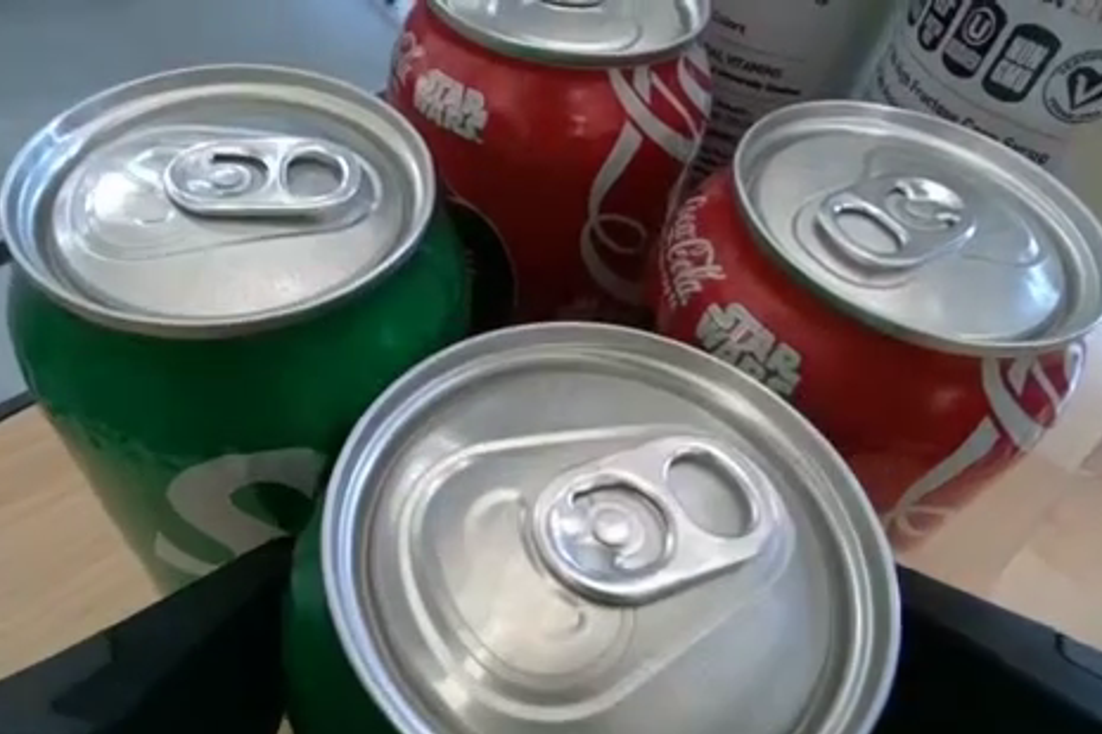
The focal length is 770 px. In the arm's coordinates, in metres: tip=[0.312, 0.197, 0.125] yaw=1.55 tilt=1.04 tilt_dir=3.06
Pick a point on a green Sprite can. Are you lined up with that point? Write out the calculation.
Green Sprite can: pixel (240, 280)
Where the gripper would land if lowered straight down: (542, 568)
Offset right in the picture: about -0.040 m
Offset up in the picture: about 0.016 m
Picture right, in the arm's axes = (cos(yaw), sin(yaw)) = (cos(1.55), sin(1.55)) = (0.021, 1.000)
Picture up, in the arm's axes = (-sin(yaw), cos(yaw)) = (-1.000, 0.021)
Move = offset right * picture right + offset up * picture up = -0.040 * (0.021, 1.000) + 0.016 * (-1.000, 0.021) = (-0.017, -0.040) m
Target = tip + move = (0.312, 0.197) + (-0.017, -0.040) = (0.295, 0.157) m
Distance to move = sqrt((-0.017)^2 + (-0.040)^2) = 0.043 m
Lined up (within 0.02 m)? 0.043 >= 0.02, so no
